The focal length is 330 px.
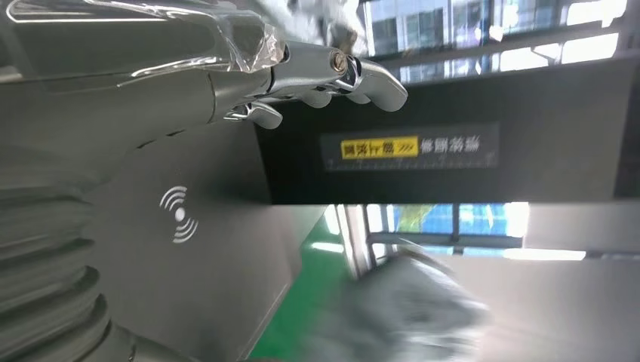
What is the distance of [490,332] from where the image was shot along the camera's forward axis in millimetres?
2501

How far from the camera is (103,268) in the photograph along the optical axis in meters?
0.215

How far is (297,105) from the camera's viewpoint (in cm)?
37.2
